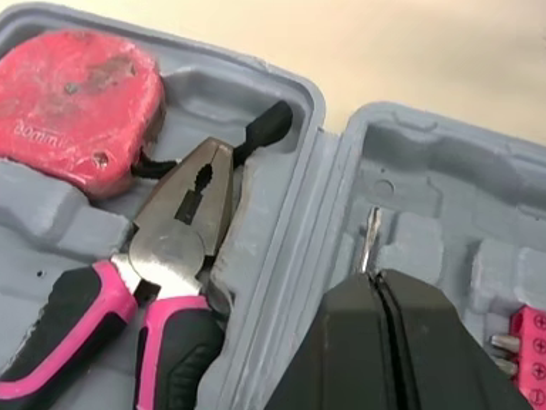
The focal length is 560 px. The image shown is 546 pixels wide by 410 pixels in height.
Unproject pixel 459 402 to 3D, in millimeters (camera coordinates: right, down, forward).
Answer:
(21, 22, 60)

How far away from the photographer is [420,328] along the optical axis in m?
0.071

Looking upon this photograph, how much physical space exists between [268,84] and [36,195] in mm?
84

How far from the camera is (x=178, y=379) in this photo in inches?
5.76

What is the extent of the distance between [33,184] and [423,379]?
0.144 m

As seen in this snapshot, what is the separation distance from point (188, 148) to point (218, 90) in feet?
0.079

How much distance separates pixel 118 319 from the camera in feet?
0.509

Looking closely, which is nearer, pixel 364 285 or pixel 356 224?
pixel 364 285

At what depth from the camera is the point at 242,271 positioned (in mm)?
163

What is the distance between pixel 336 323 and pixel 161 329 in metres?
0.089

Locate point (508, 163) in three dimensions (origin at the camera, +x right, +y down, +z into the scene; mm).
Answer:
(81, -15, 186)

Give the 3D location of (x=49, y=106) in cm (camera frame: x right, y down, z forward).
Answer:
(-6.9, -3.0, 18.3)

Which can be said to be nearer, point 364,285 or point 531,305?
point 364,285

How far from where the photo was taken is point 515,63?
23.2 centimetres

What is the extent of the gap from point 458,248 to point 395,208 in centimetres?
2.4

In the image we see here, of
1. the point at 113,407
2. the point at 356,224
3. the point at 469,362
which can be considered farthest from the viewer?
the point at 356,224

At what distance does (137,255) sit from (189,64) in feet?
0.249

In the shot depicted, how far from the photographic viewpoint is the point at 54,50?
0.643ft

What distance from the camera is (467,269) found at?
17.1 centimetres

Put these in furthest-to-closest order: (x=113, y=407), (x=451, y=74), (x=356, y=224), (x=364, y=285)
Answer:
(x=451, y=74)
(x=356, y=224)
(x=113, y=407)
(x=364, y=285)

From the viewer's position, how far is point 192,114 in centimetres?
20.8

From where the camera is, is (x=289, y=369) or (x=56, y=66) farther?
(x=56, y=66)

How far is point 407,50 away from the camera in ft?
0.765
